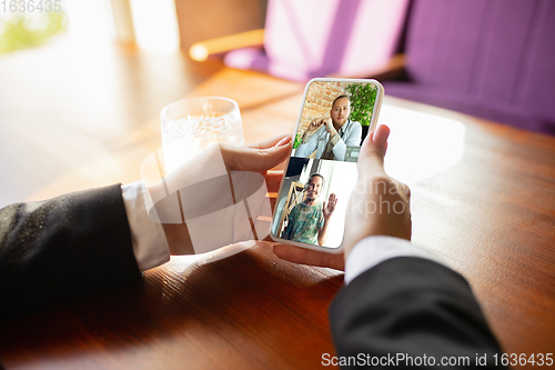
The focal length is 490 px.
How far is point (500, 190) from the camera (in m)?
0.48
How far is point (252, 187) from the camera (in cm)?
46.0
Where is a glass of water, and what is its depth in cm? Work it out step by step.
Position in the image: (198, 128)
Opposite edges: (162, 143), (238, 110)
Span in the image = sqrt((238 - 162)^2 + (143 - 110)^2) = 83 px
Actual span ≈ 8.1 cm
Distance from the camera = focal length * actual span / span in the image = 490 * 8.1 / 83 = 47.8 cm
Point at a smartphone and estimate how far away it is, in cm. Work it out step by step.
Position in the image: (325, 162)
Opposite edges: (299, 245), (350, 80)
Span in the image = sqrt((350 - 299)^2 + (245 - 80)^2) = 173 px
Actual span ≈ 14.4 cm
Distance from the camera = focal length * actual span / span in the image = 490 * 14.4 / 173 = 40.8 cm
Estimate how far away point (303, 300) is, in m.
0.35
